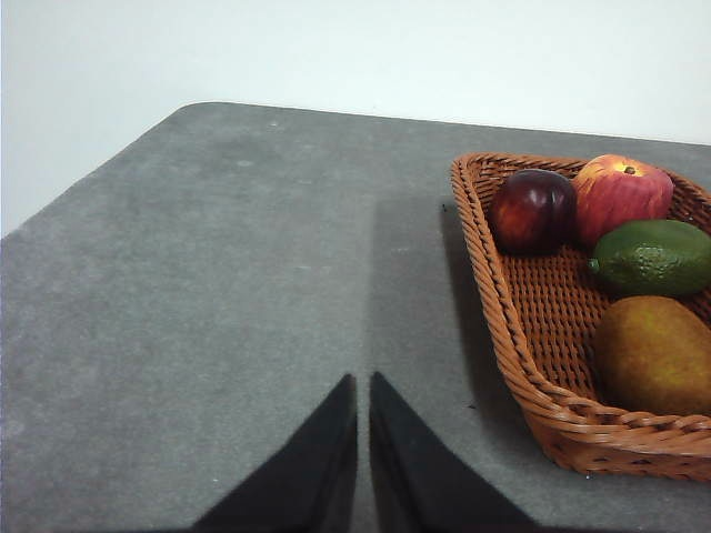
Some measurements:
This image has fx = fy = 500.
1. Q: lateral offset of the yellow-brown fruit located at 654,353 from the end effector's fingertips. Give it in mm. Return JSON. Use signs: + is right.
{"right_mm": 140}
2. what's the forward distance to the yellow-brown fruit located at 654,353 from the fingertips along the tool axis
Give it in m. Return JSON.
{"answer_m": 0.111}
